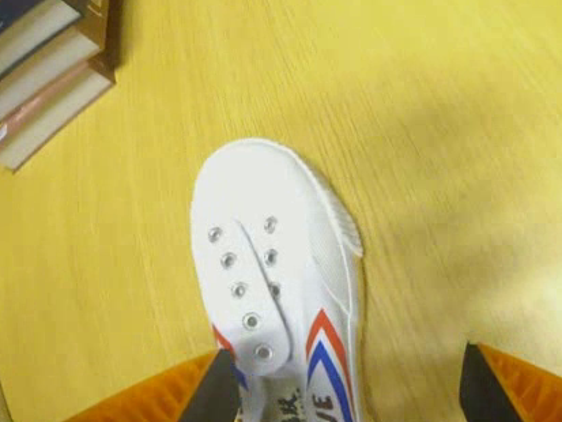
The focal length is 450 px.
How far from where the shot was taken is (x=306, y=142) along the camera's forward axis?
0.920 ft

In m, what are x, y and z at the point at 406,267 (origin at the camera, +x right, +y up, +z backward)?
(0.066, -0.036, -0.232)

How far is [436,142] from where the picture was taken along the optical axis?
24.1cm

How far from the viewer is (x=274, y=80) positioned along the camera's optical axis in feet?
1.01

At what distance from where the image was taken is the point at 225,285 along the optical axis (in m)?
0.22

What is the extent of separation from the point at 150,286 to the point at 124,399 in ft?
0.65

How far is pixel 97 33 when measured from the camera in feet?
1.14

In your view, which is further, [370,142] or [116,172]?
[116,172]

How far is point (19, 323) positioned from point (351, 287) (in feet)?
1.14

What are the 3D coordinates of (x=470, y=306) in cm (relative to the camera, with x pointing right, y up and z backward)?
(9.5, -5.8, -21.1)

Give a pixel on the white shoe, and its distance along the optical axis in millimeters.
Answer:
(285, 319), 208 millimeters

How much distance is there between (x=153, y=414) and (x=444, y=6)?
30.7 cm

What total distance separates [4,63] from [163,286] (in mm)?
269

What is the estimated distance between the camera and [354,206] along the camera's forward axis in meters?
0.26

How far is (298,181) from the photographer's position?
22.4 centimetres

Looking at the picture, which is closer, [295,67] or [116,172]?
[295,67]

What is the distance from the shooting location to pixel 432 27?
26.0cm

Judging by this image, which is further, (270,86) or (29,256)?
(29,256)
